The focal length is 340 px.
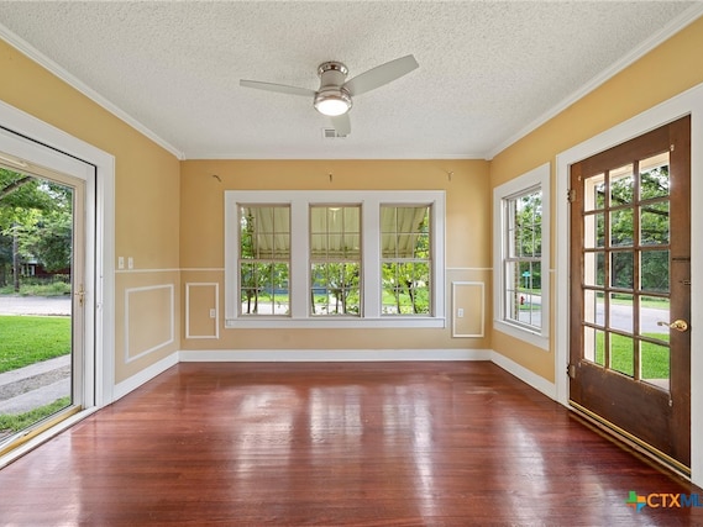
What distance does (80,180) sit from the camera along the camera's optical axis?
269 cm

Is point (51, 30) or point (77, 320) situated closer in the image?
point (51, 30)

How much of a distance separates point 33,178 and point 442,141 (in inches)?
145

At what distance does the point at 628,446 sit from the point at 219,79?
149 inches

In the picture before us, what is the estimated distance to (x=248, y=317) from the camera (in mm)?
4221

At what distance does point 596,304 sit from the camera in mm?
2778

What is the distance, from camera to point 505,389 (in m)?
3.38

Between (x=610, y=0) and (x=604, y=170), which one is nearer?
(x=610, y=0)

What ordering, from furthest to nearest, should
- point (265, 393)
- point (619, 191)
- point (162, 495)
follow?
1. point (265, 393)
2. point (619, 191)
3. point (162, 495)

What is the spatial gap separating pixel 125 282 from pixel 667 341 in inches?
162

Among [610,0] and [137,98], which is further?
[137,98]

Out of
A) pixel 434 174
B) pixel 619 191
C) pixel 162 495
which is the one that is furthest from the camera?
pixel 434 174

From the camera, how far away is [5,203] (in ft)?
6.95

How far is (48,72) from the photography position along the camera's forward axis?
7.34 ft

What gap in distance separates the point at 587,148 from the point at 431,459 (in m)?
2.53

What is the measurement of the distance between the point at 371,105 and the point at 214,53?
4.30 ft

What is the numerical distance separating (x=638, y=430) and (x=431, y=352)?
216 centimetres

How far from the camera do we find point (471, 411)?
286 centimetres

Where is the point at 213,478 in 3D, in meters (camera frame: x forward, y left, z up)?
(1.91, 0.79, -1.22)

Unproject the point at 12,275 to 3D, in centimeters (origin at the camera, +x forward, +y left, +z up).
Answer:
(218, 226, -8)

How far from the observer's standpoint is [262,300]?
4.36 m

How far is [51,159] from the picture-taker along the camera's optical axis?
92.3 inches

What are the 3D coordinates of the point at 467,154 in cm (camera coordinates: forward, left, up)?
(432, -142, 134)
